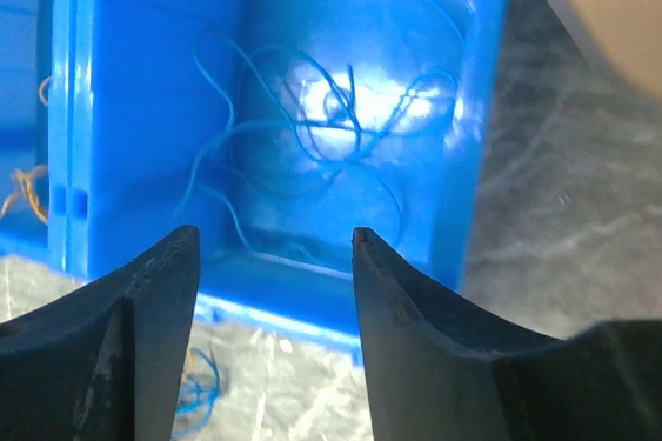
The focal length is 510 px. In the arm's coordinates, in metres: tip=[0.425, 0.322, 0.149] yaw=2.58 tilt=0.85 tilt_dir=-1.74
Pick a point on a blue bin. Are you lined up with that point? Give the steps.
Blue bin: pixel (256, 29)
Going straight down, the gripper lands at: (382, 183)
Offset right in the image ≈ -0.071 m
Offset up in the image ≈ 0.083 m
Image right, in the arm's axes = (cos(yaw), sin(yaw)) = (cos(2.58), sin(2.58)) = (-0.846, 0.533)
Image up, in the arm's axes = (-sin(yaw), cos(yaw)) = (-0.533, -0.846)
Move = offset right × image right + offset up × image up = -0.071 × (-0.846, 0.533) + 0.083 × (-0.533, -0.846) = (0.016, -0.108) m
Goal = tip + move = (0.425, 0.322) + (0.016, -0.108) = (0.441, 0.214) m
Distance to move = √(0.016² + (-0.108)²) = 0.109 m
Lined up (within 0.02 m)? 0.109 ≥ 0.02, so no
